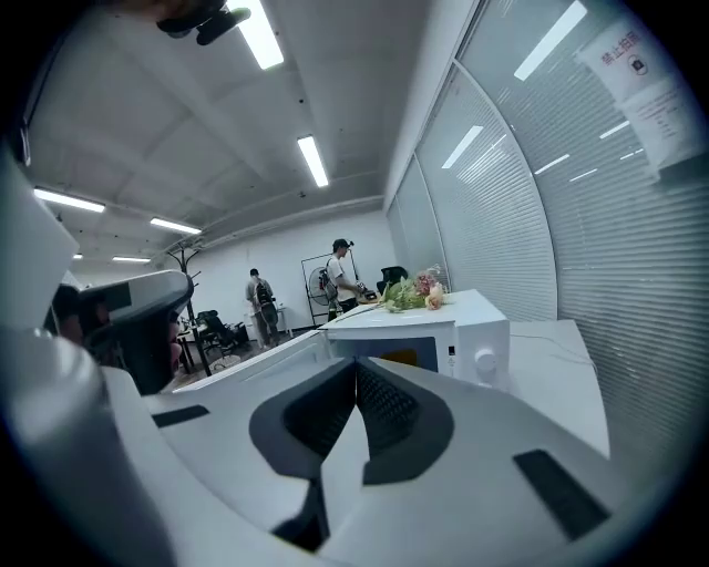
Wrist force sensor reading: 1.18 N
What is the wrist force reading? 1.18 N
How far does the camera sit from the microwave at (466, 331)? 0.28 m
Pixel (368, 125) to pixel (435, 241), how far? 2.60 m
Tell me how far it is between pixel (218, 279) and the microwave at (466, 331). 6.51 m
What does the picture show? A fisheye view past a gripper's dark jaws shows an office-like room with a white microwave, flowers and two people in the background.
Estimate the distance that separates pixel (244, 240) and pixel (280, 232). 1.34 m
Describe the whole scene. A gripper with dark, textured jaws fills the foreground, facing a white microwave with flowers on top. Behind it, two people wearing caps stand in a white-walled room with office chairs, a large fan and a coat stand. Glass partitions with blinds line the right side, and bright strip lights hang overhead.
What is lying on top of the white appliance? A bunch of flowers
